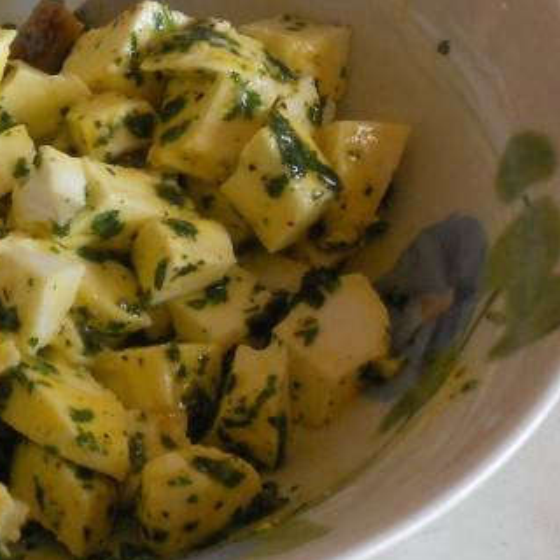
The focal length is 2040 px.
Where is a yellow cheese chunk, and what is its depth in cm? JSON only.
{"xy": [333, 347], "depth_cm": 39.5}
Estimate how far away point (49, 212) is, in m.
0.402
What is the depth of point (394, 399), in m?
0.389
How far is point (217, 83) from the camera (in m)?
0.416
